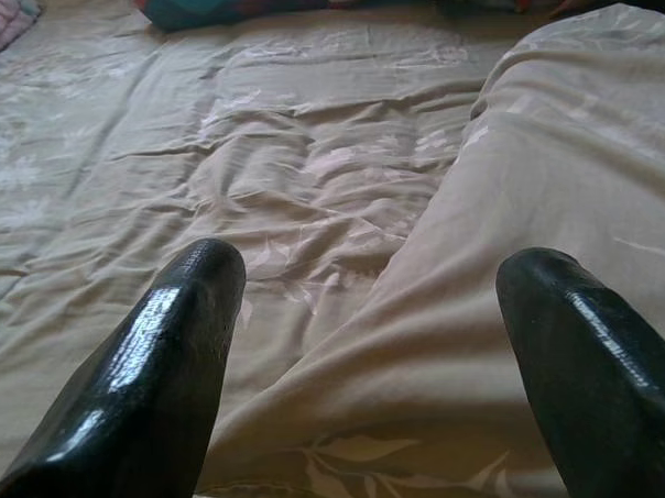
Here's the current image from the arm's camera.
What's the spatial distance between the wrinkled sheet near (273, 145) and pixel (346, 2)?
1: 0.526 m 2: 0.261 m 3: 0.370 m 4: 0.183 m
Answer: 1
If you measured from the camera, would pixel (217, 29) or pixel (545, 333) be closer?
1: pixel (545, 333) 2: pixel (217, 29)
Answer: 1
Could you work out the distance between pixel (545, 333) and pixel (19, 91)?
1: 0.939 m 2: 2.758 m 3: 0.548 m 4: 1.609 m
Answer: 1
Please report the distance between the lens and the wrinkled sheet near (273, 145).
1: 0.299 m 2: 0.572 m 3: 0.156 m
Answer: 2
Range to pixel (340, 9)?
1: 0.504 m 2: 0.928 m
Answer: 2
